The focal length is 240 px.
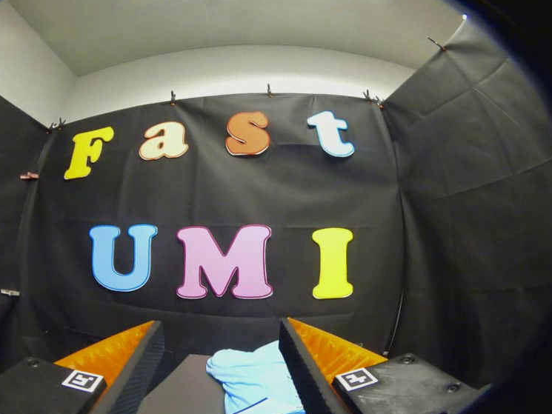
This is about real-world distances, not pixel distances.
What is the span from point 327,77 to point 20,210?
2.181m

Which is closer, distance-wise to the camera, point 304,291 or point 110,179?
point 304,291

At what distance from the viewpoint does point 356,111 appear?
45.92 inches

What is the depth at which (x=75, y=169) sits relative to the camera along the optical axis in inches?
36.10

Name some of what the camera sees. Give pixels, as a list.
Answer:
- grey washing machine (181, 404)

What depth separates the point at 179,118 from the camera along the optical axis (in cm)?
106.1

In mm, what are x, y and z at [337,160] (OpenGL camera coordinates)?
(277, 235, -1036)

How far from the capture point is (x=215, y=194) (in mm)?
932

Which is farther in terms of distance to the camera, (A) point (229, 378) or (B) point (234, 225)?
(B) point (234, 225)

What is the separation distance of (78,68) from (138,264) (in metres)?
2.325

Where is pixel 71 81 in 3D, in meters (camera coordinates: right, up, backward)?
(-1.810, 1.461, -1.372)

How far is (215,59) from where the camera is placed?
151.2cm

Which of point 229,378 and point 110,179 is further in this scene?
point 110,179

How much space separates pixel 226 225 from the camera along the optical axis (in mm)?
893

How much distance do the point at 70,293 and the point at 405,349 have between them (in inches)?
56.87

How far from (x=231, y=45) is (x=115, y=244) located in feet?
6.571

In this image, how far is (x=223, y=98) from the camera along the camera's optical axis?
1128mm

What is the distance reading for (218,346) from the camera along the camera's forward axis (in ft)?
2.383
